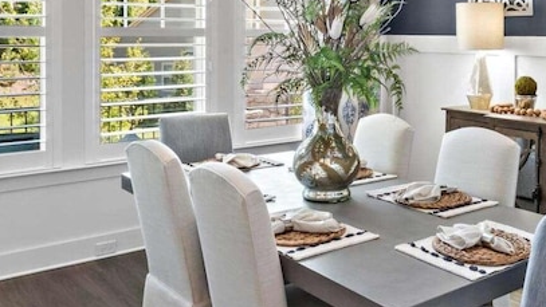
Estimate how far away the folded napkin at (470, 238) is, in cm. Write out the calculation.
Edges: (436, 233), (512, 239)
Physical size ~ 23.2 cm
Size in the image = sqrt((512 - 436)**2 + (239 - 233)**2) = 76 px
Focal length ~ 670 px
Distance from the camera = focal length * physical size / size in the image = 670 * 23.2 / 76 = 204.5 cm
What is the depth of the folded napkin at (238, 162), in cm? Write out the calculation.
Edges: (217, 155), (260, 166)
Physical size ~ 21.3 cm
Size in the image = sqrt((260 - 217)**2 + (166 - 155)**2) = 44 px
Distance from the camera = focal length * physical size / size in the image = 670 * 21.3 / 44 = 324.3 cm
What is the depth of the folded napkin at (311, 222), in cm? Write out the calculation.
Edges: (271, 226), (343, 224)
Physical size ~ 23.5 cm
Size in the image = sqrt((343 - 271)**2 + (226 - 224)**2) = 72 px
Distance from the camera = focal length * physical size / size in the image = 670 * 23.5 / 72 = 218.7 cm
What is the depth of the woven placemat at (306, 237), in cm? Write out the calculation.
Edges: (274, 235), (345, 233)
Physical size ~ 22.5 cm
Size in the image = sqrt((345 - 274)**2 + (235 - 233)**2) = 71 px
Distance from the camera = focal length * physical size / size in the image = 670 * 22.5 / 71 = 212.3 cm
